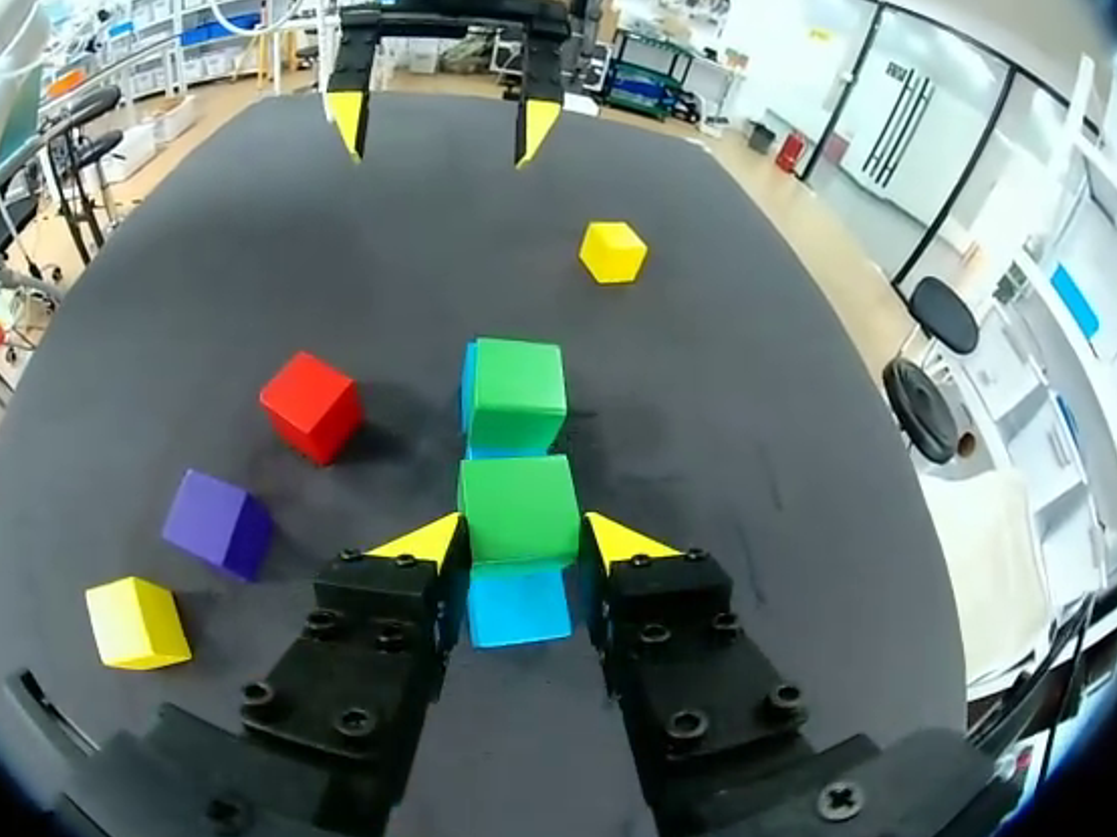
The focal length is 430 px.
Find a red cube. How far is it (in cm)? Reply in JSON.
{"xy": [313, 408], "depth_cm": 14.7}
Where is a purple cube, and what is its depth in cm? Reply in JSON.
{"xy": [218, 521], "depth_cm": 10.9}
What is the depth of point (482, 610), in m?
0.118
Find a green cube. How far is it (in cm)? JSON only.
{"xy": [519, 505], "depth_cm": 10.6}
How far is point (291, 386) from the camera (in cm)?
15.1
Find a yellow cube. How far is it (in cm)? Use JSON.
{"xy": [613, 253], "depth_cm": 26.2}
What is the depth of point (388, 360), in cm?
20.6
